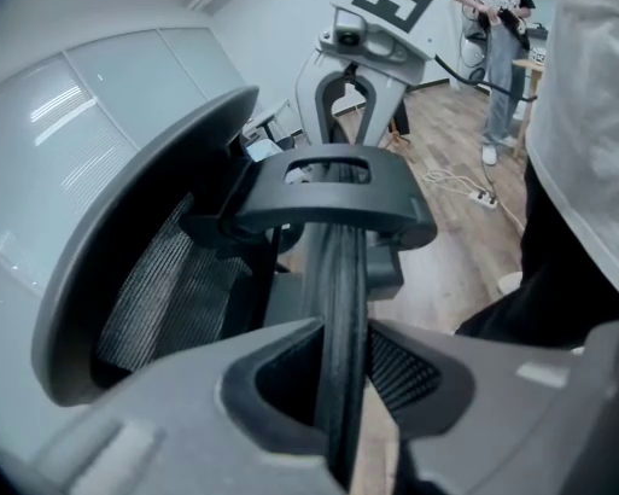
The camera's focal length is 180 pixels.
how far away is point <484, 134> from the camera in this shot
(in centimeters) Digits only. 89.8
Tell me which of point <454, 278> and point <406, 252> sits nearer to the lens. point <454, 278>
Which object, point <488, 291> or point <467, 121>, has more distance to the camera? point <467, 121>
